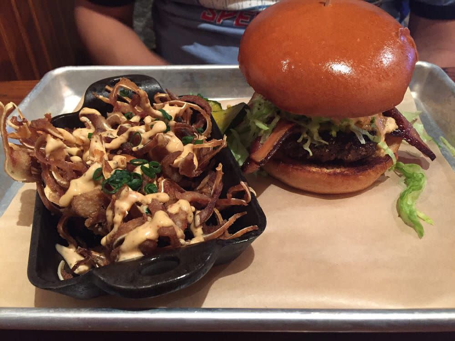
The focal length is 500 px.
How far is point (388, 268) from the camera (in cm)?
35.4
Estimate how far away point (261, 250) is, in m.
0.36
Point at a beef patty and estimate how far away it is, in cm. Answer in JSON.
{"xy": [331, 150], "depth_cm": 40.1}
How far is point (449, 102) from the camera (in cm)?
49.0
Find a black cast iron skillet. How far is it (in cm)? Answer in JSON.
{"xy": [149, 267], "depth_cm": 29.1}
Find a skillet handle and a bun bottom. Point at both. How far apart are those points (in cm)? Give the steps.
Skillet handle: pixel (157, 271), depth ≈ 29.9 cm
Bun bottom: pixel (331, 173), depth ≈ 40.1 cm
Gap across the image ≈ 13.8 cm
Depth gap = 40.1 - 29.9 = 10.2 cm
Total distance = √(gap across the image² + depth gap²) = √(13.8² + 10.2²) = 17.2 cm
